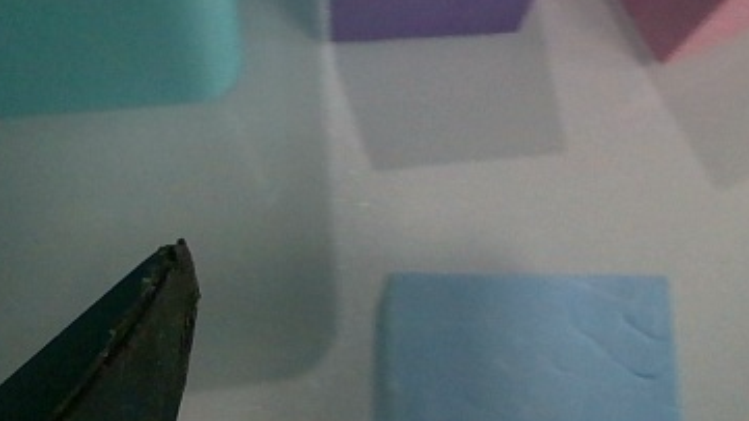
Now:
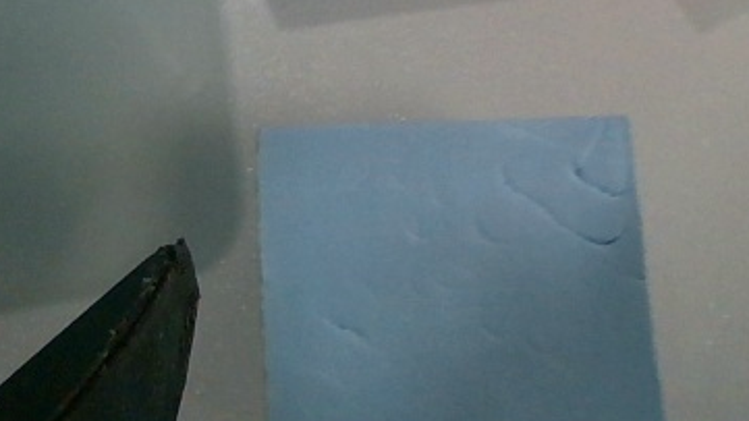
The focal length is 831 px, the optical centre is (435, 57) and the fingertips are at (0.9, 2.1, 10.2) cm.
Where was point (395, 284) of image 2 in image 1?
[488, 400]
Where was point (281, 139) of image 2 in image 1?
[407, 282]
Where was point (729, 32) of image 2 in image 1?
[744, 190]
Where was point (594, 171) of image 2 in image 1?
[640, 319]
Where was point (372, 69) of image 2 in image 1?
[450, 207]
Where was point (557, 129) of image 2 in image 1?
[612, 284]
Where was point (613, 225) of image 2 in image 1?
[654, 362]
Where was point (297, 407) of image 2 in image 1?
out of view
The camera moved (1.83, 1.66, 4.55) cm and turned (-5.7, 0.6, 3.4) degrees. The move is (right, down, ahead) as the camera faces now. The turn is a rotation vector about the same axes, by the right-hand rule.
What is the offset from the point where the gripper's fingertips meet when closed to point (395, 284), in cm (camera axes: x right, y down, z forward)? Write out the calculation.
Same point in image 1: (488, 400)
Lens distortion: small
Without the rotation = (488, 400) rotated by (5.7, -0.6, -3.4) degrees = (495, 303)
Shift in x = 495 - 395 = 100 px
Pixels from centre = 495 - 435 = 60 px
Depth = (focal length × move right - pixels from centre × move ahead) / shift = (831 × 1.83 - 60 × 4.55) / 100 = (1520.73 - 273) / 100 = 1247.73 / 100 = 12.5 cm
Right of the camera = (x - centre x) × depth / focal length = (395 - 435) × 12.5 / 831 = -0.6 cm
Down from the camera = (y - centre y) × depth / focal length = (284 - 57) × 12.5 / 831 = 3.4 cm
From the fingertips = (right, down, depth) - fingertips = (-0.6, 3.4, 12.5) - (0.9, 2.1, 10.2) = (-1.5, 1.3, 2.3) cm
Is that point where the fingertips would close? no
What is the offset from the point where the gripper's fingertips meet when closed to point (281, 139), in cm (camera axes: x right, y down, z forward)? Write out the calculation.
Same point in image 1: (407, 282)
Lens distortion: small
Without the rotation = (407, 282) rotated by (5.7, -0.6, -3.4) degrees = (410, 197)
Shift in x = 410 - 281 = 129 px
Pixels from centre = 410 - 435 = -25 px
Depth = (focal length × move right - pixels from centre × move ahead) / shift = (831 × 1.83 - (-25) × 4.55) / 129 = (1520.73 - (-113.75)) / 129 = 1634.48 / 129 = 12.7 cm
Right of the camera = (x - centre x) × depth / focal length = (281 - 435) × 12.7 / 831 = -2.4 cm
Down from the camera = (y - centre y) × depth / focal length = (139 - 57) × 12.7 / 831 = 1.3 cm
From the fingertips = (right, down, depth) - fingertips = (-2.4, 1.3, 12.7) - (0.9, 2.1, 10.2) = (-3.3, -0.8, 2.5) cm
Is that point where the fingertips would close? no
